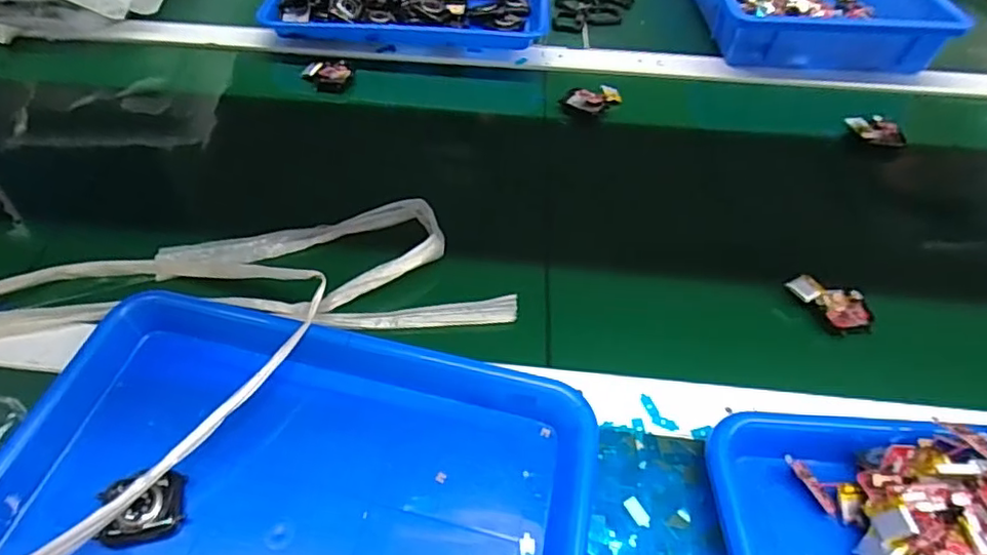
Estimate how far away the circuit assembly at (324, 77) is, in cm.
66.9
